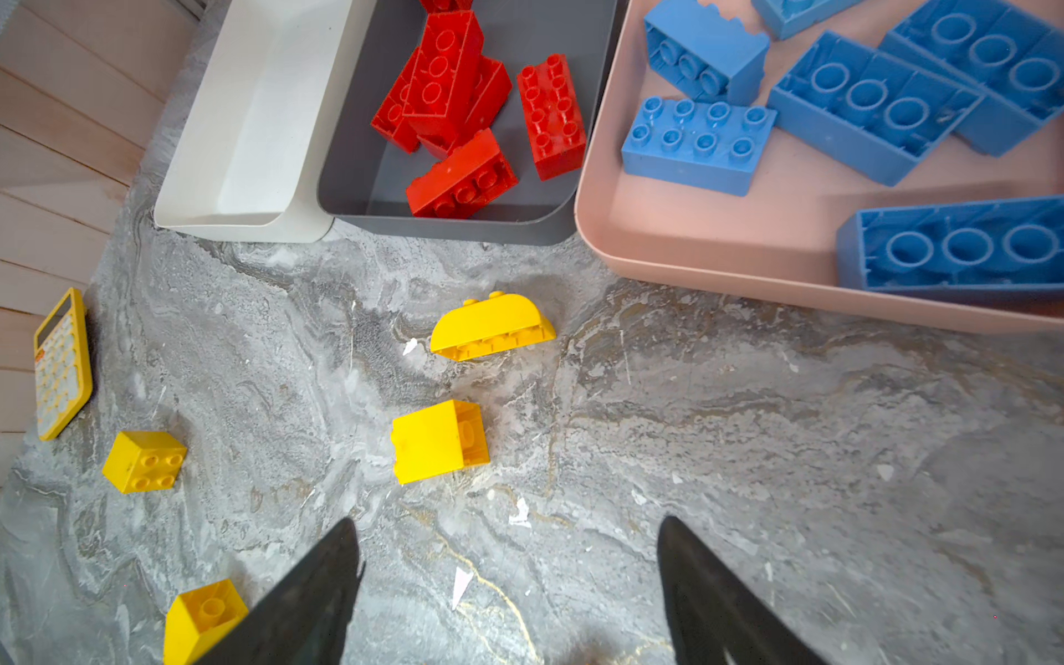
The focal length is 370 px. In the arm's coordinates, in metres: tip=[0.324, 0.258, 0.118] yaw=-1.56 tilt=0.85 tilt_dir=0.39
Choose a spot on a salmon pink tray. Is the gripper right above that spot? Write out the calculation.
Salmon pink tray: at (751, 245)
Going straight down, the gripper lands at: (582, 493)
Offset right in the image ~ 0.091 m
Offset up in the image ~ 0.107 m
Image right, in the arm's axes = (cos(yaw), sin(yaw)) = (cos(-1.56), sin(-1.56)) = (0.011, -1.000)
Image up, in the arm's axes = (-sin(yaw), cos(yaw)) = (1.000, 0.011)
Move = offset right * image right + offset up * image up = 0.091 * (0.011, -1.000) + 0.107 * (1.000, 0.011) = (0.108, -0.090) m
Target = tip + move = (0.324, 0.258) + (0.108, -0.090) = (0.432, 0.168) m
Length of the move = sqrt(0.108**2 + (-0.090)**2) = 0.141 m
Lined up (within 0.02 m)? 0.141 >= 0.02, so no
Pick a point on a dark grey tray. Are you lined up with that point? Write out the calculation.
Dark grey tray: at (530, 29)
Going straight down, the gripper lands at: (582, 493)
Offset right in the image ~ -0.015 m
Offset up in the image ~ 0.292 m
Image right, in the arm's axes = (cos(yaw), sin(yaw)) = (cos(-1.56), sin(-1.56)) = (0.011, -1.000)
Image up, in the arm's axes = (-sin(yaw), cos(yaw)) = (1.000, 0.011)
Move = offset right * image right + offset up * image up = -0.015 * (0.011, -1.000) + 0.292 * (1.000, 0.011) = (0.292, 0.018) m
Target = tip + move = (0.324, 0.258) + (0.292, 0.018) = (0.616, 0.276) m
Length of the move = sqrt(0.292**2 + 0.018**2) = 0.293 m
Lined up (within 0.02 m)? 0.293 >= 0.02, so no
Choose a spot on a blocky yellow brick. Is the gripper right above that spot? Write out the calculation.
Blocky yellow brick: at (146, 458)
Going straight down, the gripper lands at: (582, 493)
Offset right in the image ~ -0.322 m
Offset up in the image ~ 0.015 m
Image right, in the arm's axes = (cos(yaw), sin(yaw)) = (cos(-1.56), sin(-1.56)) = (0.011, -1.000)
Image up, in the arm's axes = (-sin(yaw), cos(yaw)) = (1.000, 0.011)
Move = offset right * image right + offset up * image up = -0.322 * (0.011, -1.000) + 0.015 * (1.000, 0.011) = (0.011, 0.322) m
Target = tip + move = (0.324, 0.258) + (0.011, 0.322) = (0.335, 0.580) m
Length of the move = sqrt(0.011**2 + 0.322**2) = 0.322 m
Lined up (within 0.02 m)? 0.322 >= 0.02, so no
